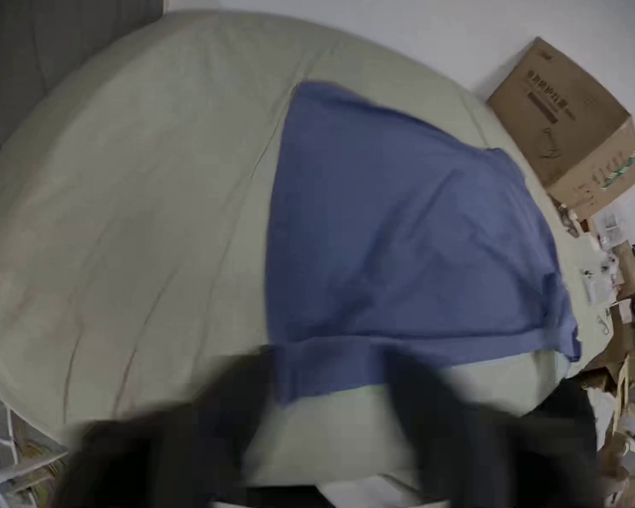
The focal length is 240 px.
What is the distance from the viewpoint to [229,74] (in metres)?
0.311

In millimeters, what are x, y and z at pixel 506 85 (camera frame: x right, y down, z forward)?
(899, -808, 730)

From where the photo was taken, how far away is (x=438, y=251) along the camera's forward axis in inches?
10.51

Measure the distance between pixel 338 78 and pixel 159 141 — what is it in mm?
356

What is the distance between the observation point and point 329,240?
0.229m

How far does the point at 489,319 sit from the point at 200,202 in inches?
13.93

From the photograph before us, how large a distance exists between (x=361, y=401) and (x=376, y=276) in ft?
0.379

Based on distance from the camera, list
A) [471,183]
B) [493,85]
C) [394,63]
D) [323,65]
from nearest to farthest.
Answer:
[471,183]
[323,65]
[394,63]
[493,85]

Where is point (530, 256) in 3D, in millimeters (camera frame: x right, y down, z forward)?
(384, 8, 328)

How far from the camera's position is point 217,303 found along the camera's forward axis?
178 millimetres

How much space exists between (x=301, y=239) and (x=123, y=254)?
0.533 ft

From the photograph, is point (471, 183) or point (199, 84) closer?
point (199, 84)

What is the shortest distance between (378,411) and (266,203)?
21.6cm

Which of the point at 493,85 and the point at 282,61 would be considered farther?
the point at 493,85

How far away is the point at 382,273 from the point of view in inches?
9.03

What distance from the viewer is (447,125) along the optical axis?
46.0cm

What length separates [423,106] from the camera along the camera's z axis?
46.3 centimetres

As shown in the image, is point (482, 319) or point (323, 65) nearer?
point (482, 319)

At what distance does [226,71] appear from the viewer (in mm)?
314

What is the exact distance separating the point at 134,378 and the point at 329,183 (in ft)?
0.855

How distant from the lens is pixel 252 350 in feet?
0.558

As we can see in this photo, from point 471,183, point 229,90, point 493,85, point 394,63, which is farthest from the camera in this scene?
point 493,85

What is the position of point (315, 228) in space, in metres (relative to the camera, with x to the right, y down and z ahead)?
(-0.002, -0.024, 0.230)
